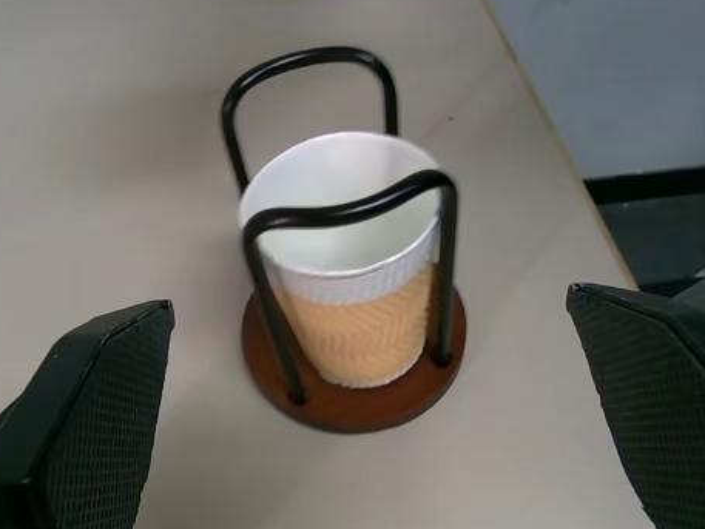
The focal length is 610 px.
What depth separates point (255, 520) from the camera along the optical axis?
244mm

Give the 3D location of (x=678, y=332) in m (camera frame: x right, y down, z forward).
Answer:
(0.040, 0.008, 0.079)

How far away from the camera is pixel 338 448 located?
260 mm

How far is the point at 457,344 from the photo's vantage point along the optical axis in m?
0.28

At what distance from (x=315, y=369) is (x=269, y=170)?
0.304 ft

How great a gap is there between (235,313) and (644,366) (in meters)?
0.23

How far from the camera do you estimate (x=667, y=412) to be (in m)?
0.08

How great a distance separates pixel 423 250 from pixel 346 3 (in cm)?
32.1

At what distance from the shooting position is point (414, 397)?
0.26m

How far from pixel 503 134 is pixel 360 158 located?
16.1 cm

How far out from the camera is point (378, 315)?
0.705 feet

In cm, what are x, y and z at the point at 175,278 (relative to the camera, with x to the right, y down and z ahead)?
(-9.3, 0.7, 31.3)

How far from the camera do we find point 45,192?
361mm

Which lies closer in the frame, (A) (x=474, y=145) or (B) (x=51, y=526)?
(B) (x=51, y=526)

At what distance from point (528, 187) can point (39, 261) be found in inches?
10.86

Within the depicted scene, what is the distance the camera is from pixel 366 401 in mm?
262

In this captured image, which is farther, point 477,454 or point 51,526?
point 477,454

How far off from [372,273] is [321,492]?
0.354ft

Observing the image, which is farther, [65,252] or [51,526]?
[65,252]

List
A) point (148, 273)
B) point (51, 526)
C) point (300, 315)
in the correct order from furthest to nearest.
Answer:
point (148, 273), point (300, 315), point (51, 526)

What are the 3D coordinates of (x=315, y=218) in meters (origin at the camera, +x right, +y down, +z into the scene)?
(-0.011, -0.013, 0.176)

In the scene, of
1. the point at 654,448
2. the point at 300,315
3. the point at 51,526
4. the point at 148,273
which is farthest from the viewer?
the point at 148,273

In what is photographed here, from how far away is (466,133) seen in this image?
1.210ft
